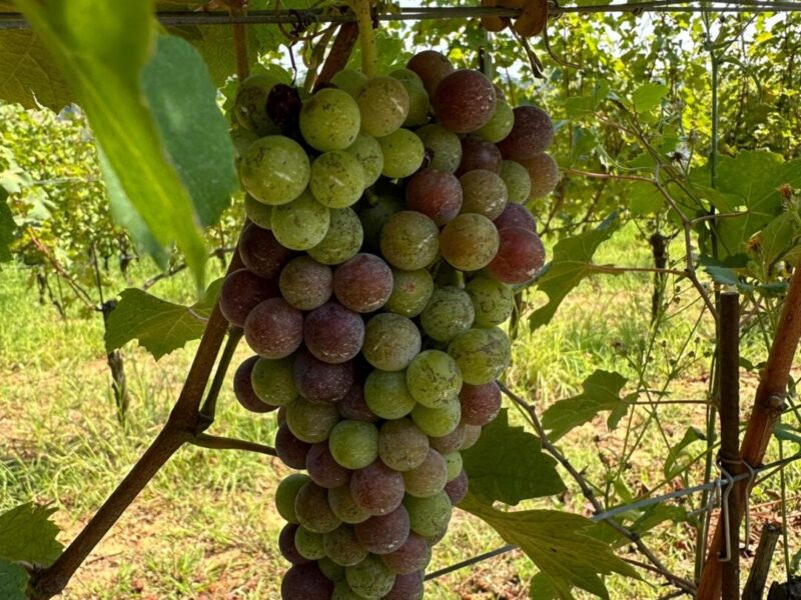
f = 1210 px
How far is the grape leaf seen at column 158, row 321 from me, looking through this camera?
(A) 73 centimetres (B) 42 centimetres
B
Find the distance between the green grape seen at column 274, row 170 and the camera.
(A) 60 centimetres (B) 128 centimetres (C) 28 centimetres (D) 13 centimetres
C
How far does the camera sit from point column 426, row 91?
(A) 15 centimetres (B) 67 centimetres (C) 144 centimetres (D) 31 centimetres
D
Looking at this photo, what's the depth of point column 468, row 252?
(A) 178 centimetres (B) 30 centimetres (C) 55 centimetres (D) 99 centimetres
B
